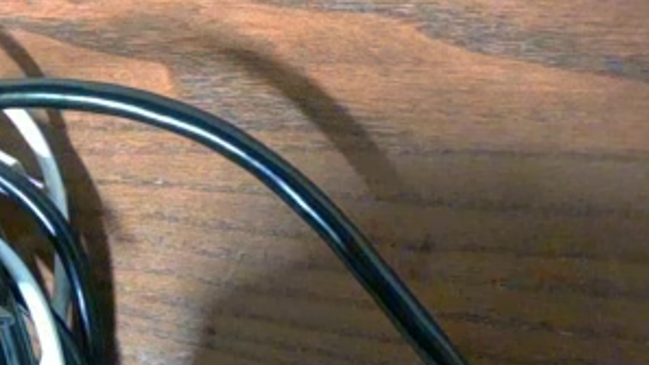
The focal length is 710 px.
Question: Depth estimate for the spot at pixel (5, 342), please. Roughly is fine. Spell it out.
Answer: Five inches.

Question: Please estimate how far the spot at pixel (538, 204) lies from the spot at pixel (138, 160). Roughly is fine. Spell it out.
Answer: Three inches.

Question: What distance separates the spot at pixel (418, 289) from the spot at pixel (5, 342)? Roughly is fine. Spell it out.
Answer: Three inches.

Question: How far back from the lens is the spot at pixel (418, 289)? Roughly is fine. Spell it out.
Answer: Four inches.

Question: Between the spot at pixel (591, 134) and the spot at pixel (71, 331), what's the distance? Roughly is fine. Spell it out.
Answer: Four inches.

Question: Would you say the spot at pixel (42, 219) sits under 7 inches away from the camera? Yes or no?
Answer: Yes.

